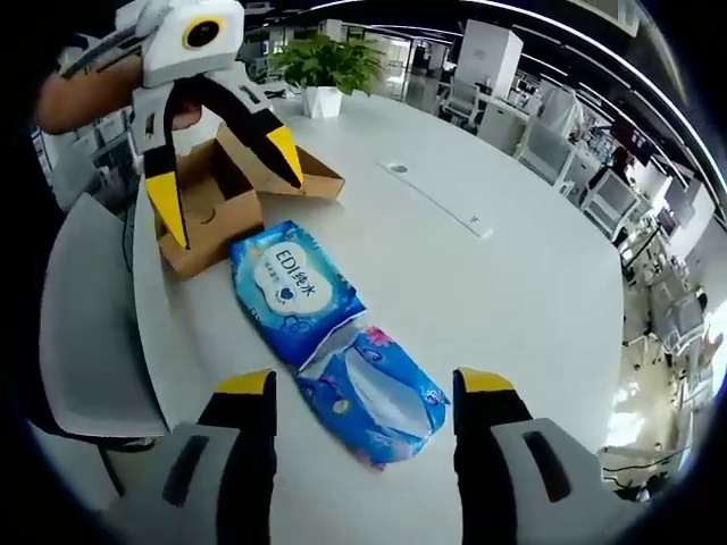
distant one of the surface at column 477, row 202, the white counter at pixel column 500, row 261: the surface at column 477, row 202
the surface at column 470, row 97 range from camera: 2297 millimetres
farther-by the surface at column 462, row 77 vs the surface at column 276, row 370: 3539 millimetres
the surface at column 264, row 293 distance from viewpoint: 257 millimetres
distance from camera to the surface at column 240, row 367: 233 millimetres
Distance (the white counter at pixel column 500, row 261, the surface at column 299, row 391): 375 millimetres
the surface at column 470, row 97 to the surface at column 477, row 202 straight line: 2978 millimetres
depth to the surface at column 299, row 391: 228 millimetres
